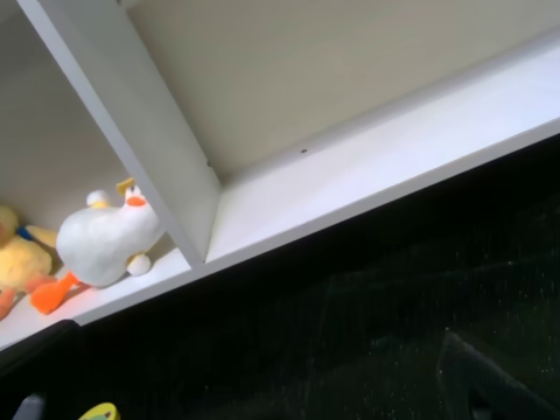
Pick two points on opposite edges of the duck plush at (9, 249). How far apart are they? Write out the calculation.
Real span ≈ 12.6 cm
Edge pixels: (8, 312), (10, 209)
Span in pixels = √((10 − 8)² + (312 − 209)²) = 103 px
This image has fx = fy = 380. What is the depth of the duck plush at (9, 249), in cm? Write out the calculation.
Distance = focal length × real span ÷ span in pixels = 380 × 12.6 ÷ 103 = 46.5 cm
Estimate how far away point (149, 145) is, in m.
0.33
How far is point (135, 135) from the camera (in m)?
0.31
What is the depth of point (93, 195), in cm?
38.9
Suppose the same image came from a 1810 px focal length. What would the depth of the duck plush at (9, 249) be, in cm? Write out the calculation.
Distance = focal length × real span ÷ span in pixels = 1810 × 12.6 ÷ 103 = 221.4 cm
